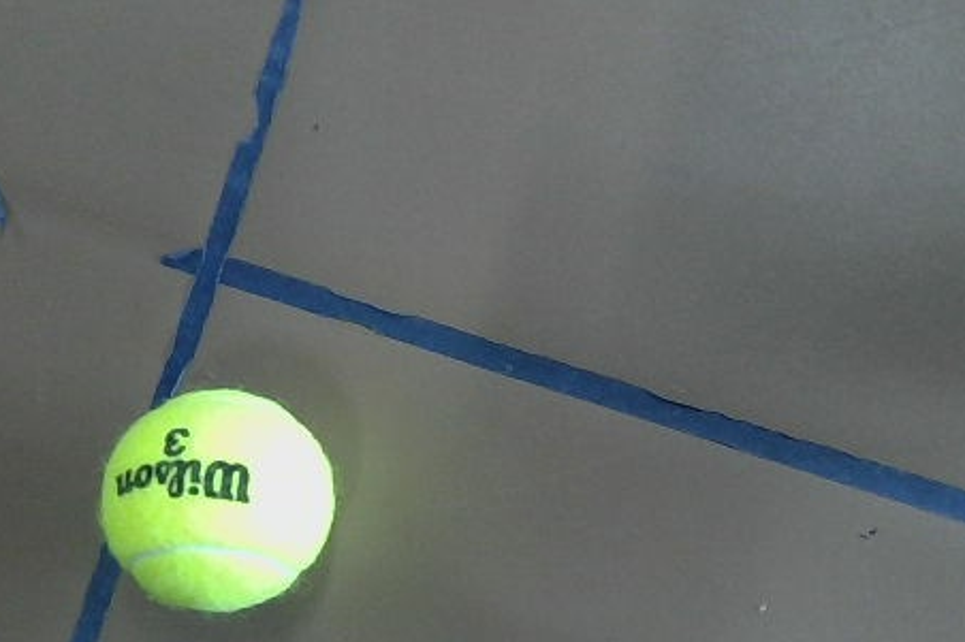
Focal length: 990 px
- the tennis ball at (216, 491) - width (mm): 65
